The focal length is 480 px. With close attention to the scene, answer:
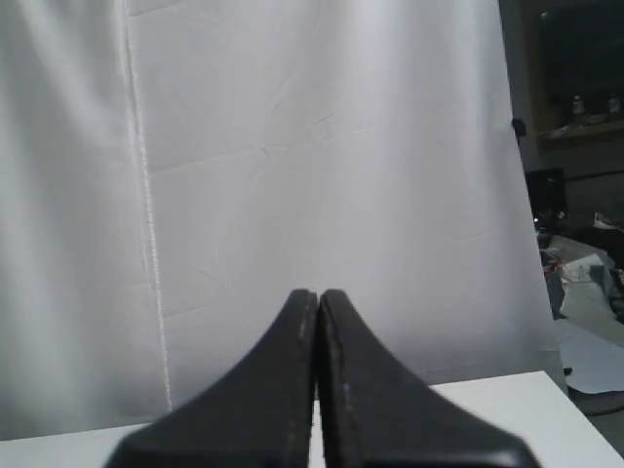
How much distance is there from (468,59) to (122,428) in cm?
79.5

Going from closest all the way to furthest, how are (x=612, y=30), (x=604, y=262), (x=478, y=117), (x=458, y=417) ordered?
(x=458, y=417) → (x=478, y=117) → (x=604, y=262) → (x=612, y=30)

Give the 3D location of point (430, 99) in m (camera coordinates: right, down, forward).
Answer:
(0.192, -0.185, 0.776)

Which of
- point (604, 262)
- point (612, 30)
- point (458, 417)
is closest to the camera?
point (458, 417)

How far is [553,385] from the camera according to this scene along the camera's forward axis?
68.0cm

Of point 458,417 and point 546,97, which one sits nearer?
point 458,417

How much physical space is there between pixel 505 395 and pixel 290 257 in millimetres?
381

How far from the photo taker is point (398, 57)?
775 mm

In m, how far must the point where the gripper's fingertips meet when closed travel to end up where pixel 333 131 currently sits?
0.693

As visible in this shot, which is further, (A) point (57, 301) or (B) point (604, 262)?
(B) point (604, 262)

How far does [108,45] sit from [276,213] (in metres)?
0.387

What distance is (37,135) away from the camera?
806 millimetres

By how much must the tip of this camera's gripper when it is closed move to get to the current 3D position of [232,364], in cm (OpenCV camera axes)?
(-13.9, 22.7, 72.1)

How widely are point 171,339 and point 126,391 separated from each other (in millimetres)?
124

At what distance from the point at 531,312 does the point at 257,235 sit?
1.539 feet

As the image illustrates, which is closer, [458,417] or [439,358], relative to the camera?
[458,417]

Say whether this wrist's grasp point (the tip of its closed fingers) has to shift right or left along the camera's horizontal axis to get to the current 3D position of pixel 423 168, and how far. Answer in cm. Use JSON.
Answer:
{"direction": "right", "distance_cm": 18.2}

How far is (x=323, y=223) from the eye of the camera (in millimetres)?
806

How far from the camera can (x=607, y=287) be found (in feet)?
10.312

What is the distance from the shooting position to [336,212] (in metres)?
0.802

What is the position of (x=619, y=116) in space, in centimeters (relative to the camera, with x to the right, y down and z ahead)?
(246.7, -78.7, 388.1)

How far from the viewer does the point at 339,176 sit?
2.614 ft

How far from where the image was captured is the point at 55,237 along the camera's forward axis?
32.36 inches

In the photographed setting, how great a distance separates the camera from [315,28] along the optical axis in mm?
782

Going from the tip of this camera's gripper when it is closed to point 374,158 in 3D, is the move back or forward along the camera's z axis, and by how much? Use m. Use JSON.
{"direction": "forward", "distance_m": 0.670}

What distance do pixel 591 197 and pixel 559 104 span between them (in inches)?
30.97

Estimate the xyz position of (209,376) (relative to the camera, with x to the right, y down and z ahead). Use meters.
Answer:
(-0.179, 0.283, 0.845)
